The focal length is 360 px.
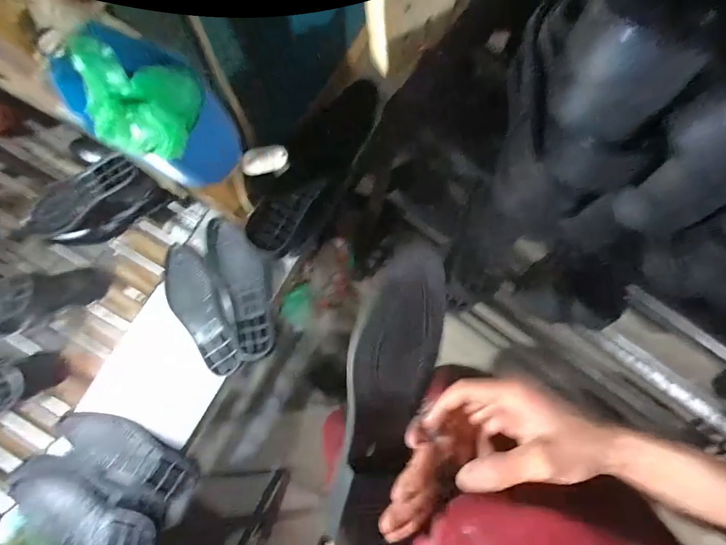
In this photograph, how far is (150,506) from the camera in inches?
27.20

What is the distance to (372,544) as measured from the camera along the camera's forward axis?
33.6cm

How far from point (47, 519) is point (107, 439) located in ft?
0.612

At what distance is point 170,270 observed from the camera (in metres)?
0.755

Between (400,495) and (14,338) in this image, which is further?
(14,338)

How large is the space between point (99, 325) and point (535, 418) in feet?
3.143

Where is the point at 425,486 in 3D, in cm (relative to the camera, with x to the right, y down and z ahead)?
(5.8, 19.7, 32.7)

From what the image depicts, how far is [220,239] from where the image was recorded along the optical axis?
0.737m

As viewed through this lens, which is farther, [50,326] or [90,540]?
[50,326]

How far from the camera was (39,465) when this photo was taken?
0.711 metres

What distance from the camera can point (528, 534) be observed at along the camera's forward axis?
0.945ft

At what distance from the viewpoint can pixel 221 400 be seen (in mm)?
1462

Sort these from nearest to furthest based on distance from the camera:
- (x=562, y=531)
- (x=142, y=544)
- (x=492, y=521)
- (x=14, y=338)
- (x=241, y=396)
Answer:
(x=562, y=531) < (x=492, y=521) < (x=142, y=544) < (x=14, y=338) < (x=241, y=396)

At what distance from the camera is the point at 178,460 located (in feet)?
2.357

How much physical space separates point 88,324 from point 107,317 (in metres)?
0.039

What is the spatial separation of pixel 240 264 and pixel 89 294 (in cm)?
39.5

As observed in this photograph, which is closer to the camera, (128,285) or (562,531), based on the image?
(562,531)

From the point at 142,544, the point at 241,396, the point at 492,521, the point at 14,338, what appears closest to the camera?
the point at 492,521

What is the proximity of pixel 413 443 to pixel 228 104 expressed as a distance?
1.397 feet

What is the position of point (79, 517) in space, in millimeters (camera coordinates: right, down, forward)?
(-574, 495, 719)

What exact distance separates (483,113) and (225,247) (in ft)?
2.012

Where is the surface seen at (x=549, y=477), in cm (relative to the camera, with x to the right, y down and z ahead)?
(14.4, 15.8, 27.5)

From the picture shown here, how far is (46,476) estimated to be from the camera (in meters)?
0.707
